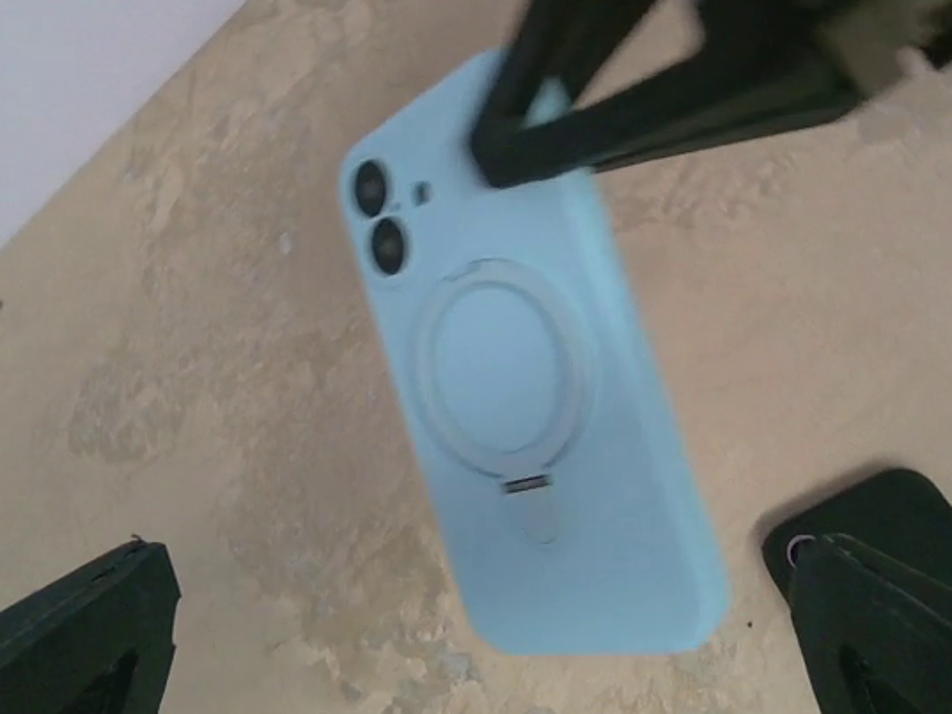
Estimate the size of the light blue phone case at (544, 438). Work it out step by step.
Physical size ≈ 14.9 cm
Edges: (430, 90), (615, 652)
Size in pixels = √((615 − 430)² + (652 − 90)²) = 592 px
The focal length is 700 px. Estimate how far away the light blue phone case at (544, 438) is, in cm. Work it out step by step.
Depth = focal length × physical size ÷ size in pixels = 700 × 14.9 ÷ 592 = 17.6 cm
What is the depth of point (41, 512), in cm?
40.4
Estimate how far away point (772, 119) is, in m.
0.142
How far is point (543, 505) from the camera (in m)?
0.174
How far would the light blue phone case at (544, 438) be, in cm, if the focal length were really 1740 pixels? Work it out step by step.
Depth = focal length × physical size ÷ size in pixels = 1740 × 14.9 ÷ 592 = 43.8 cm
